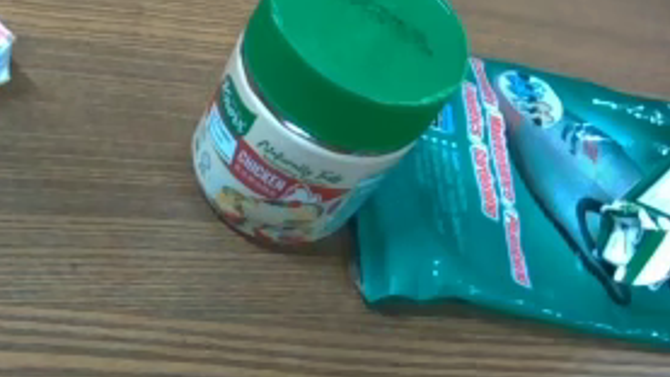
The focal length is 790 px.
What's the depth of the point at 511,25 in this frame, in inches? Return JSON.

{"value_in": 16.9}

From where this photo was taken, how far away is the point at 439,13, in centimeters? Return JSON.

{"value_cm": 26.0}

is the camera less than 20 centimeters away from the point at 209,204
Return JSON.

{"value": false}

